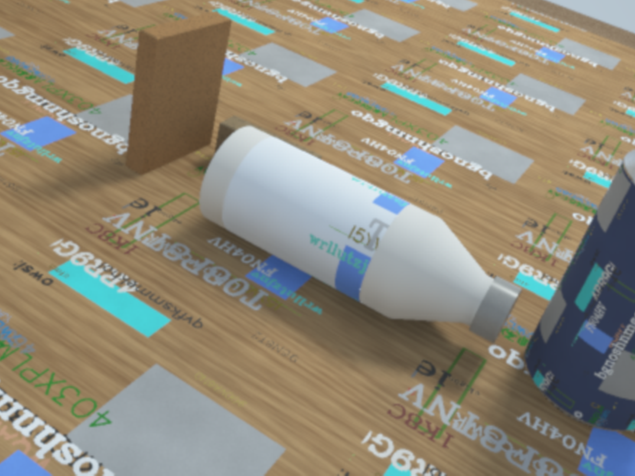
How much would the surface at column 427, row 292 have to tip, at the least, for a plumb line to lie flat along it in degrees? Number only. 13
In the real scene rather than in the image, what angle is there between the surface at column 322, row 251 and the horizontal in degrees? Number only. 85
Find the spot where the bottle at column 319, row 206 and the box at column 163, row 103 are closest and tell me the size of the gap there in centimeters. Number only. 5
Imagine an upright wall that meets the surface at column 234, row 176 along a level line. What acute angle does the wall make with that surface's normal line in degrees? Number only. 57
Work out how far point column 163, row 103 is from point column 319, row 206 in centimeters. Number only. 12
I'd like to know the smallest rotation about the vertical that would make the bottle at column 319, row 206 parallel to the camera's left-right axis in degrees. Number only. 30
